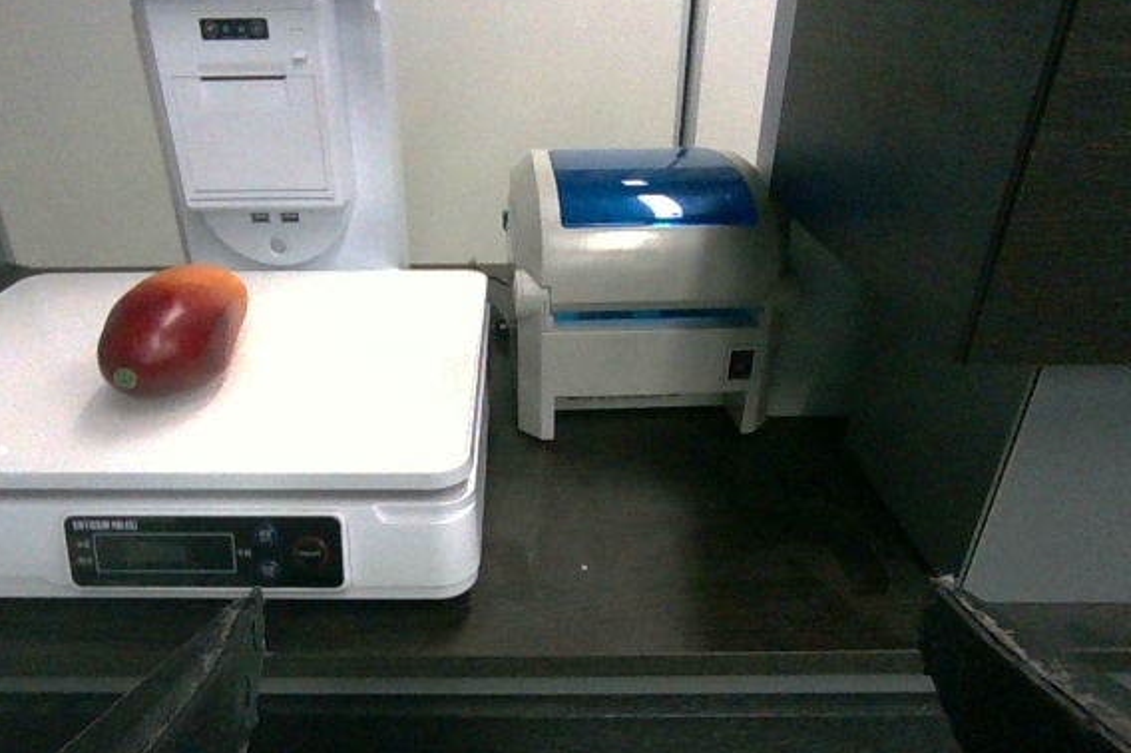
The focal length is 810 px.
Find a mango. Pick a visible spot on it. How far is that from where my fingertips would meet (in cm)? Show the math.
Where the fingertips would meet: at (578, 622), depth ≈ 10.1 cm
Mango: at (172, 331), depth ≈ 39.8 cm
Forward = object depth - fingertip depth = 39.8 - 10.1 = 29.7 cm
Right of the fingertips ≈ -17.5 cm
Down from the fingertips ≈ -7.7 cm
Total distance = √(forward² + right² + down²) = √(29.7² + (-17.5)² + (-7.7)²) = 35.3 cm
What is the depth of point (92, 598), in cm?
41.8
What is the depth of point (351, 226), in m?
0.66
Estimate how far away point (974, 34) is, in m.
0.28
